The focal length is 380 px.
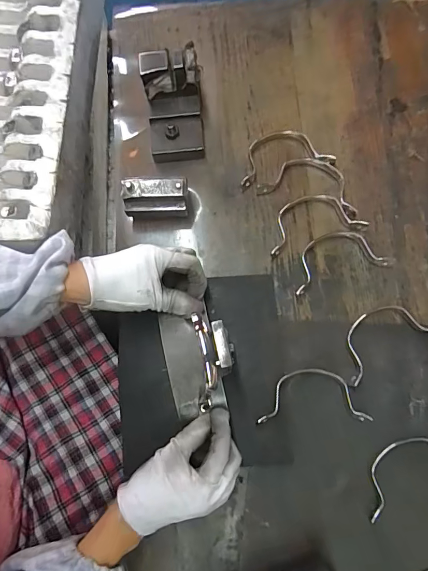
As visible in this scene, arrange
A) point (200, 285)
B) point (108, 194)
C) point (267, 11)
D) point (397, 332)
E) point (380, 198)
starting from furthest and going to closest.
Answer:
1. point (108, 194)
2. point (267, 11)
3. point (380, 198)
4. point (397, 332)
5. point (200, 285)

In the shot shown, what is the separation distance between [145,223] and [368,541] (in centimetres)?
42.5

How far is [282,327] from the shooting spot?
1.428 feet

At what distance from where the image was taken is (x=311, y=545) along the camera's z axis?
1.223 feet

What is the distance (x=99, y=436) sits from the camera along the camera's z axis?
1.439 ft

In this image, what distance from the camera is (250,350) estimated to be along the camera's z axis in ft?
1.387

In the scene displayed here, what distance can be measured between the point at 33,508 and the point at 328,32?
0.691 metres

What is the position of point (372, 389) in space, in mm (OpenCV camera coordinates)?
(176, 117, 417)

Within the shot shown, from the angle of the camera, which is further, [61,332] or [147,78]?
[61,332]

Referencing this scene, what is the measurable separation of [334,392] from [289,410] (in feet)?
0.174

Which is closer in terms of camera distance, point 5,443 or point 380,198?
point 5,443

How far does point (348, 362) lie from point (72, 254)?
1.032 feet

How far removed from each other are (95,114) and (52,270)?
41.8 cm

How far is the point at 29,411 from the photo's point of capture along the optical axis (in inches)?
17.37

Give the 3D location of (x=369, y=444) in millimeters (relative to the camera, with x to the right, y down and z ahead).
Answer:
(166, 171, 395)

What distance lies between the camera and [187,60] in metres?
0.436

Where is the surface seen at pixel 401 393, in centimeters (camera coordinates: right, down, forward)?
(20.8, 12.1, 41.6)

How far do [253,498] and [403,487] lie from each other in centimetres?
15.6

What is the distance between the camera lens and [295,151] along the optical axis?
49.0 cm

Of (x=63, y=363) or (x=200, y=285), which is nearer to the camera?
(x=200, y=285)

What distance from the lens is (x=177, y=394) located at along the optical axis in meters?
0.376

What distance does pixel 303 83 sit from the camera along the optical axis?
52.1 centimetres

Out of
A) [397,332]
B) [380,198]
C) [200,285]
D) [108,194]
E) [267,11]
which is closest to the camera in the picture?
[200,285]
